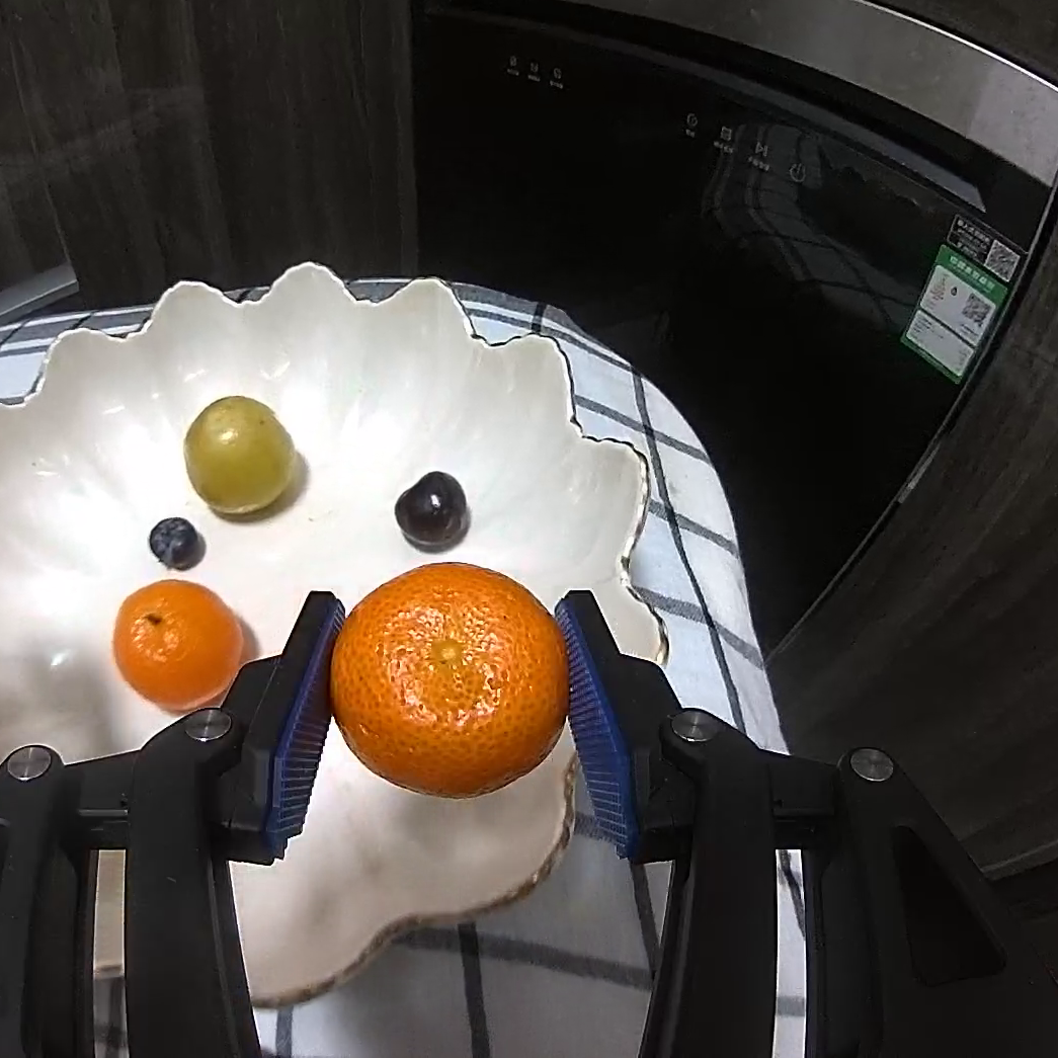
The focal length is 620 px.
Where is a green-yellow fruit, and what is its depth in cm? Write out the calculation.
Position in the image: (239, 448)
Edge pixels: (204, 409), (271, 505)
Span in the image = √((271 − 204)² + (505 − 409)²) = 117 px
True span ≈ 4.8 cm
Depth = focal length × true span / span in the image = 620 × 4.8 / 117 = 25.4 cm
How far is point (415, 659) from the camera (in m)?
0.094
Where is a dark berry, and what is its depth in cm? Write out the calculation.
Position in the image: (430, 511)
Edge pixels: (405, 535), (463, 491)
Span in the image = √((463 − 405)² + (535 − 491)²) = 73 px
True span ≈ 2.8 cm
Depth = focal length × true span / span in the image = 620 × 2.8 / 73 = 23.8 cm
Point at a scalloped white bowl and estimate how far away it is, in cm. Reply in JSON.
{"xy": [386, 393], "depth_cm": 27.8}
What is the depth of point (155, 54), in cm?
47.4
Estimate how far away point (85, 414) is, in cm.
26.3
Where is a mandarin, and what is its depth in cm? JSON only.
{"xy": [448, 658], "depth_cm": 9.4}
